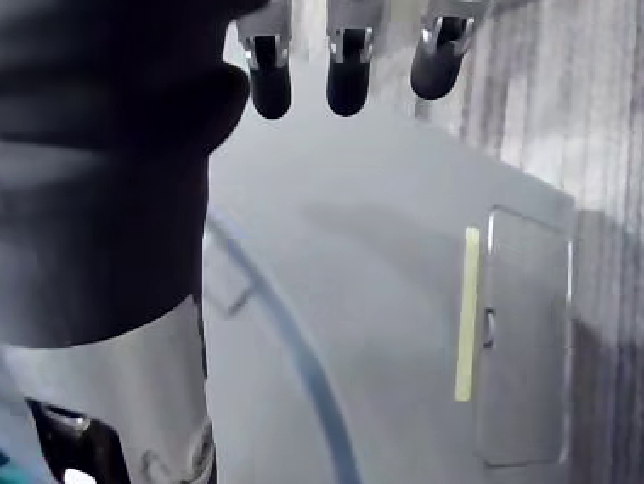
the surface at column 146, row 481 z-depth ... 70 mm
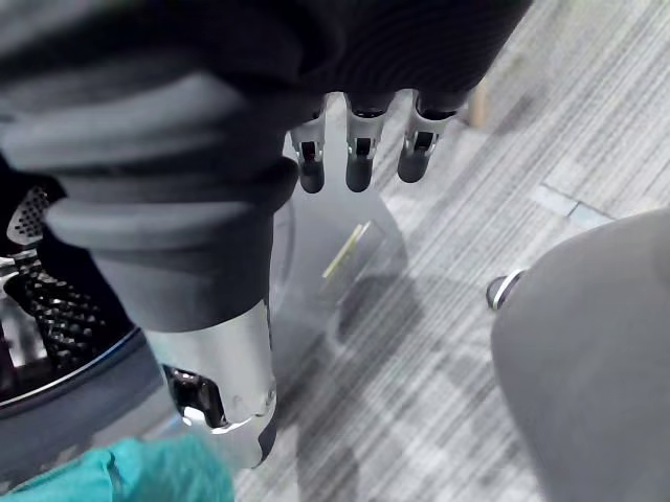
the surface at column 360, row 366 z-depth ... 554 mm
